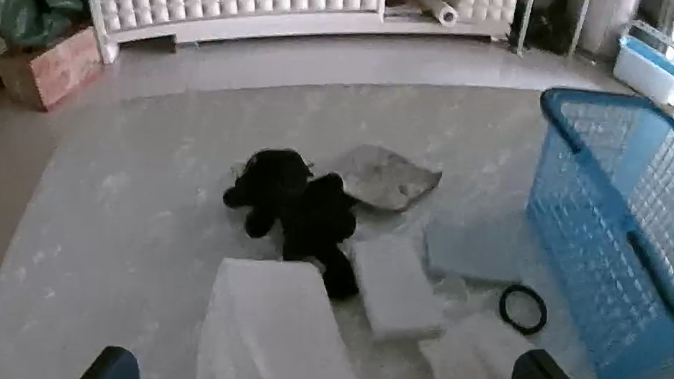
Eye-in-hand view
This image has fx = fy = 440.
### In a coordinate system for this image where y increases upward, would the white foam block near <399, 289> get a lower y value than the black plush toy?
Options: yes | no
yes

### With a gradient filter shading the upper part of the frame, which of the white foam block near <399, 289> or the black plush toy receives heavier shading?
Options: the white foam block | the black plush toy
the black plush toy

